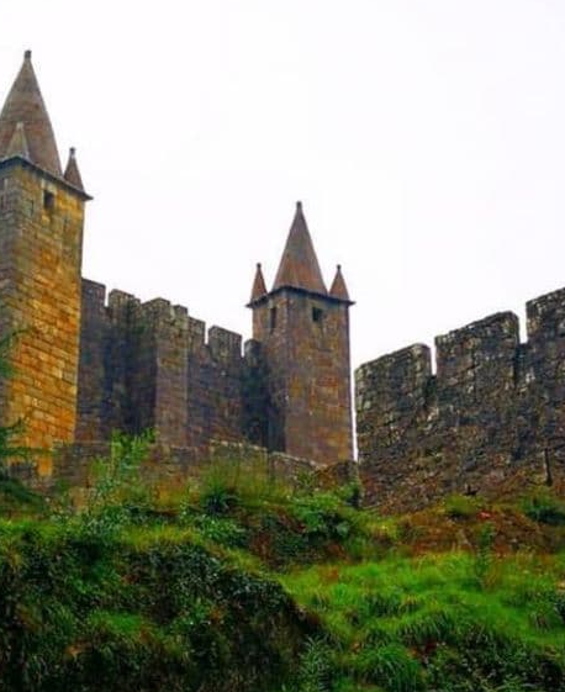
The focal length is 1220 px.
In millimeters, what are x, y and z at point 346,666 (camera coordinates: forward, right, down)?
(9355, 480, 2448)

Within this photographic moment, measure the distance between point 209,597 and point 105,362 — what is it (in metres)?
19.8

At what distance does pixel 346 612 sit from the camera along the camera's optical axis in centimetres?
1030

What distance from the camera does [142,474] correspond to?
18391 mm

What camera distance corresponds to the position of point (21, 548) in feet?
26.6

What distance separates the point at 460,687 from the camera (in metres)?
9.08

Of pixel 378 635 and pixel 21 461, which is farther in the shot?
pixel 21 461

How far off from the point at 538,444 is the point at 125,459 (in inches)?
231

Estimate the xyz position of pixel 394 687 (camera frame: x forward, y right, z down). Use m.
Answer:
(9.04, 0.82, 2.51)

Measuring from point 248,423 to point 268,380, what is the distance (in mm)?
1393

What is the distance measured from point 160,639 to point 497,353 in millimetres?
8546

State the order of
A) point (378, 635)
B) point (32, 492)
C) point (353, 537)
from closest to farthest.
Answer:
point (378, 635)
point (353, 537)
point (32, 492)

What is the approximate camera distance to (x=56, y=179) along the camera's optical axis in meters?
26.1

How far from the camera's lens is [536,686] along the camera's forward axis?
358 inches

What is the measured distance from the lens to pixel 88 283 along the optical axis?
28557 millimetres

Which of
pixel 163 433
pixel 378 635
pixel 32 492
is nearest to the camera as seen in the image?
pixel 378 635

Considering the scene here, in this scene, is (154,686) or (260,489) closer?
(154,686)

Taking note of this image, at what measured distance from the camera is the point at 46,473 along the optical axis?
2097 cm

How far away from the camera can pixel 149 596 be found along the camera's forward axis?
879 centimetres

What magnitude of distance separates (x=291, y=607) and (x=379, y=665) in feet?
2.71

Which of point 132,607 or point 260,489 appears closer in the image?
point 132,607

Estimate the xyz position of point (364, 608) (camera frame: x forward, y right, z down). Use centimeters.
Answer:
(1038, 69, 222)

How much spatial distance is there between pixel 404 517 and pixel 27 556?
6.62 m
